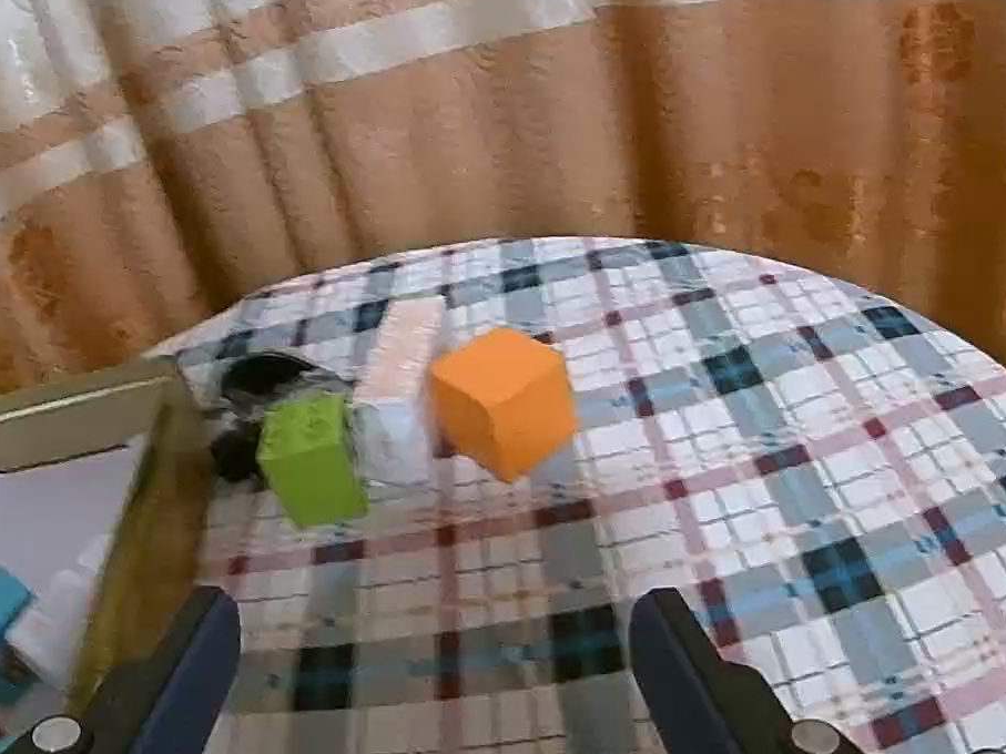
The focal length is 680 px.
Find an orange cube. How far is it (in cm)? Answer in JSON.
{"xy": [503, 404], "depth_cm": 23.3}
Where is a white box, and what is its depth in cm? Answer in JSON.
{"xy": [403, 365], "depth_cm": 25.9}
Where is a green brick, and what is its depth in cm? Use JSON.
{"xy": [314, 459], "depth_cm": 24.2}
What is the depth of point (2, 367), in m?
0.601
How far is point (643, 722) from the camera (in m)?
0.166
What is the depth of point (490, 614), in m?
0.209
